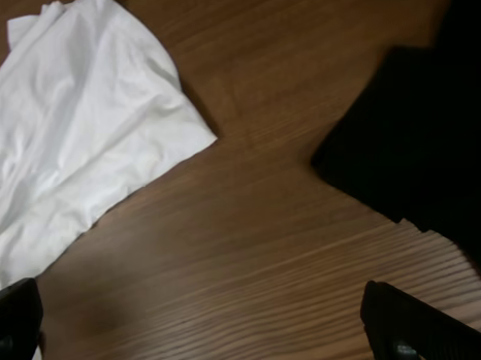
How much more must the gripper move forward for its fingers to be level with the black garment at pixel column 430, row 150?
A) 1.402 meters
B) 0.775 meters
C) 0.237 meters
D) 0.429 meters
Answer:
C
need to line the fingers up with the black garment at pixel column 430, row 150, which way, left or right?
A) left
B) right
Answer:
B
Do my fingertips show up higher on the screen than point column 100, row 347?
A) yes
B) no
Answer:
A
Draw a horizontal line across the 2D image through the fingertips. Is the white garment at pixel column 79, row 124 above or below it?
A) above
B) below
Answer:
A
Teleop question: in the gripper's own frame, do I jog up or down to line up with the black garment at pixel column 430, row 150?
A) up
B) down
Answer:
B
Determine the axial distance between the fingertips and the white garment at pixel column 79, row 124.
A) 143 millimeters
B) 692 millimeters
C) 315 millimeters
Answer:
C
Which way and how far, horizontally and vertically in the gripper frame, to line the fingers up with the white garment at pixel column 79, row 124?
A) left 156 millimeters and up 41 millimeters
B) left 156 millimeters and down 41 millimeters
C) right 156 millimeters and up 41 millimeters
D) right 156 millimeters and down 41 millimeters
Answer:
B
